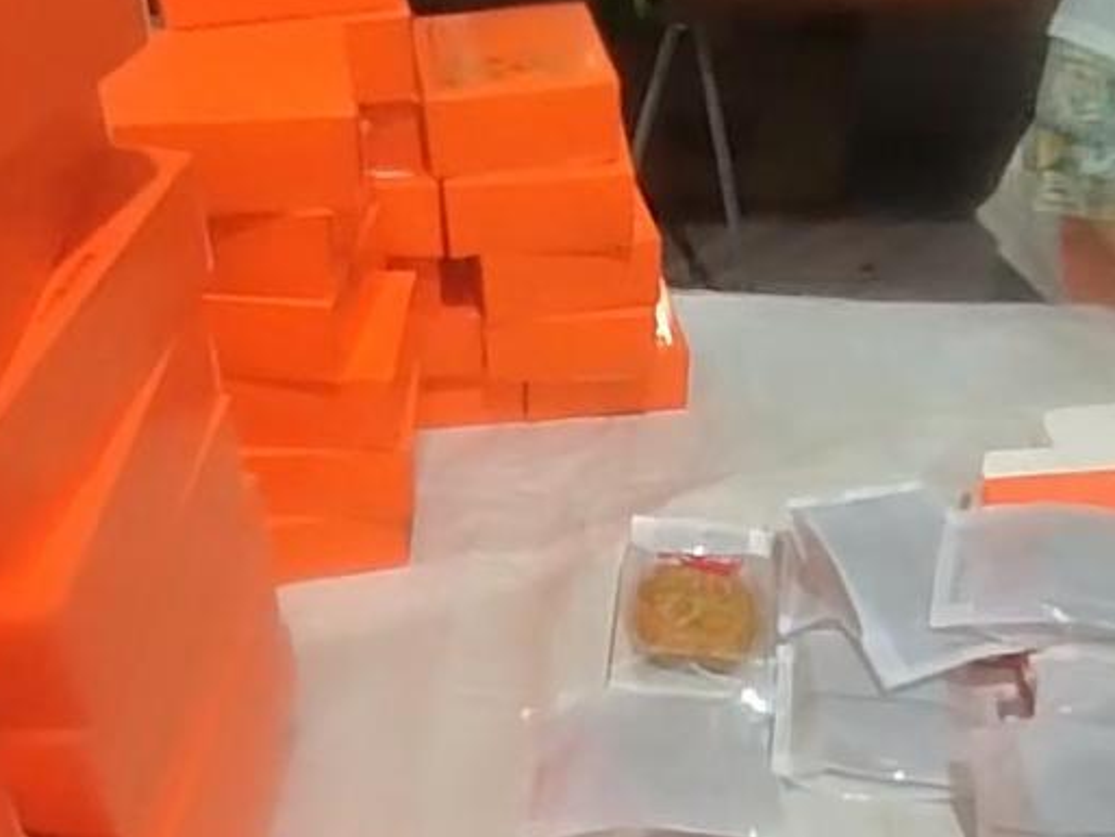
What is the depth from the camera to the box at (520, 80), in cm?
78.9
